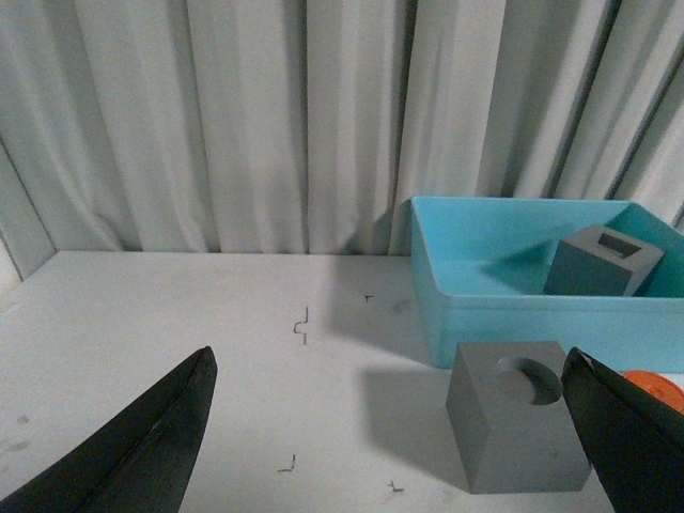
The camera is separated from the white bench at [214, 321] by 51.9 centimeters.
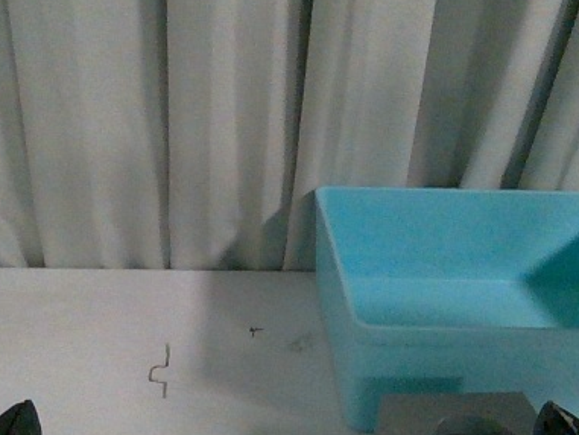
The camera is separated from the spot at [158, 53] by 54.1 centimeters.
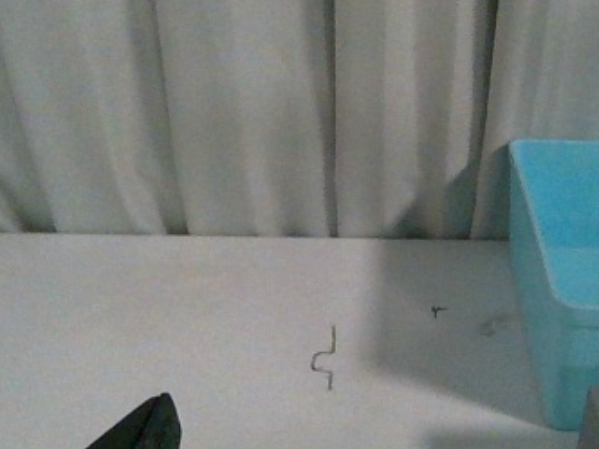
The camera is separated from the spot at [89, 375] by 51.5 centimeters.
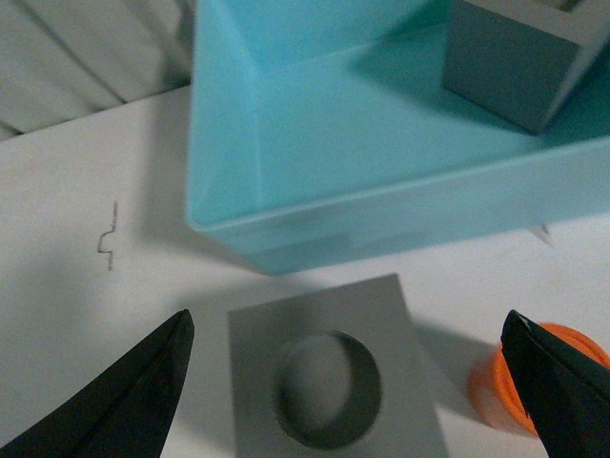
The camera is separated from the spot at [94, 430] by 6.2 centimeters.
